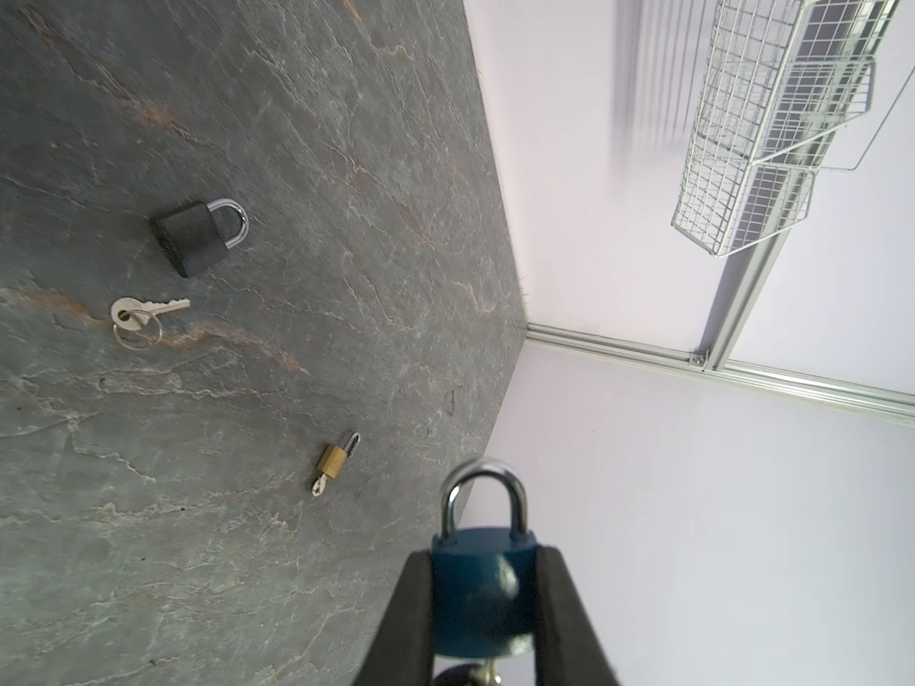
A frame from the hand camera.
Does the key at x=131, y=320 need to be pushed right or left to be horizontally centred in the photo?
=> right
The key is the target. Which way does the blue padlock at x=485, y=594 have to move in the image to reach it, right or left?
=> left
Destination is the blue padlock at x=485, y=594. Moving the small brass padlock at x=335, y=456 there: closer to the camera or farther from the camera?
=> closer
